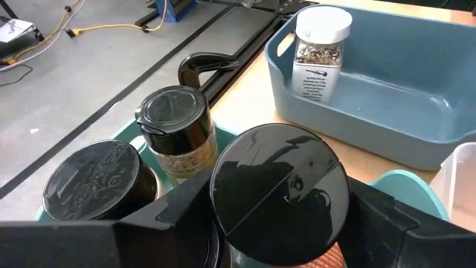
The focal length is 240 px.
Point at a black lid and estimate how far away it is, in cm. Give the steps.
Location: (172, 114)
Edges: (144, 136), (207, 104)
Span in the image = √((207 - 144)² + (136 - 104)²) = 71 px
Physical span ≈ 4.2 cm
Distance from the camera = focal length × physical span / span in the image = 240 × 4.2 / 71 = 14.2 cm
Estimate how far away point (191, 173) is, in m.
0.167
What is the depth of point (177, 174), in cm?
16.3
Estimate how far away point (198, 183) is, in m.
0.084
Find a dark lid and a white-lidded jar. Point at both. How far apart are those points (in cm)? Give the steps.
Dark lid: at (280, 186), depth ≈ 7.7 cm
White-lidded jar: at (323, 21), depth ≈ 20.2 cm
Difference across the image ≈ 12.7 cm
Depth difference = 20.2 - 7.7 = 12.5 cm
Distance = √(difference across the image² + depth difference²) = √(12.7² + 12.5²) = 17.8 cm
